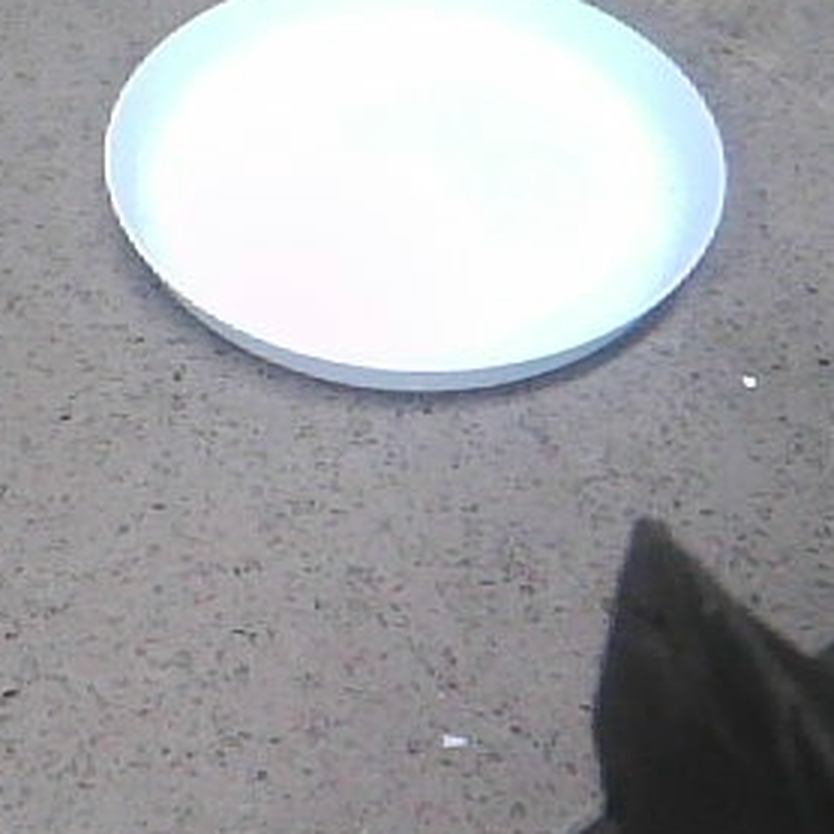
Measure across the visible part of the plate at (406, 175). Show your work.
True size ≈ 17.9 cm
Edges: (106, 177), (724, 177)
Size in pixels = 724 - 106 = 618 px
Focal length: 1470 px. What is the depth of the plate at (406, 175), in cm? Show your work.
Distance from the camera = focal length × true size / size in pixels = 1470 × 17.9 / 618 = 42.6 cm
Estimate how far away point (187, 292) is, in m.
0.394
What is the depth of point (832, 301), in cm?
41.0
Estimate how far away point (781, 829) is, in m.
0.087
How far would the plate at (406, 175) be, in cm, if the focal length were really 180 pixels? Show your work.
Distance from the camera = focal length × true size / size in pixels = 180 × 17.9 / 618 = 5.2 cm
